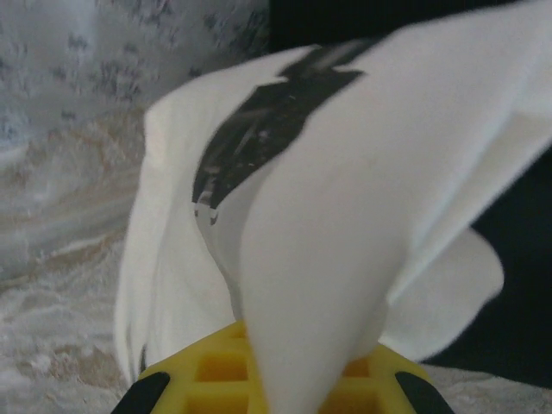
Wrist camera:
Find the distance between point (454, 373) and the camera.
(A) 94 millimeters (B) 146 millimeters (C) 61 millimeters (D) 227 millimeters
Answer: (D)
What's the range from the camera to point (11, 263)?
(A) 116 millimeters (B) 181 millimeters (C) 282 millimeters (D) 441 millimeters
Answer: (C)
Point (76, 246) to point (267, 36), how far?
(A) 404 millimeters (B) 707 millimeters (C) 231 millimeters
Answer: (C)
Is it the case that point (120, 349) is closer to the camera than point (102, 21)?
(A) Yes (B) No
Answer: (B)
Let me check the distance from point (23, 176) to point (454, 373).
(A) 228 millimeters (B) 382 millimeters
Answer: (B)
